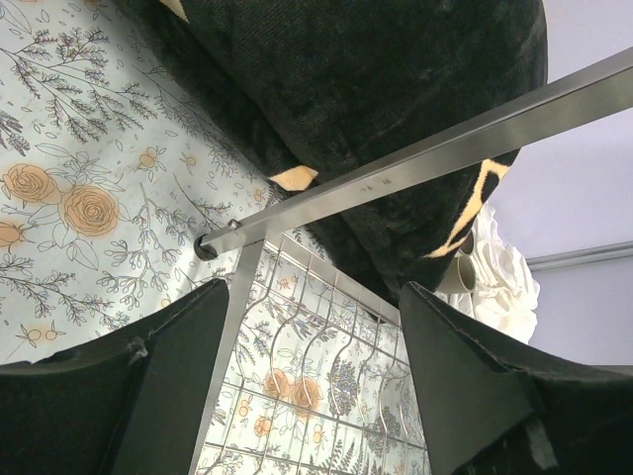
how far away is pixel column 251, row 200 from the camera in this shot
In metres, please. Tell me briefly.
The camera sees pixel column 251, row 200 at a depth of 0.398 metres.
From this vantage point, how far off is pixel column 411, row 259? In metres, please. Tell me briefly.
In this image, the depth of pixel column 411, row 259 is roughly 0.404 metres.
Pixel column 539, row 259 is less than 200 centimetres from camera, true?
Yep
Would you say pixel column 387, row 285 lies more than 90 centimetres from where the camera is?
Nope
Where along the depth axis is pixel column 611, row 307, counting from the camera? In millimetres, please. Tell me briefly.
The estimated depth of pixel column 611, row 307 from the camera is 845 millimetres.
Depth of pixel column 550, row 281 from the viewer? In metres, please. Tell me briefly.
In camera coordinates, pixel column 550, row 281 has a depth of 0.967 metres.
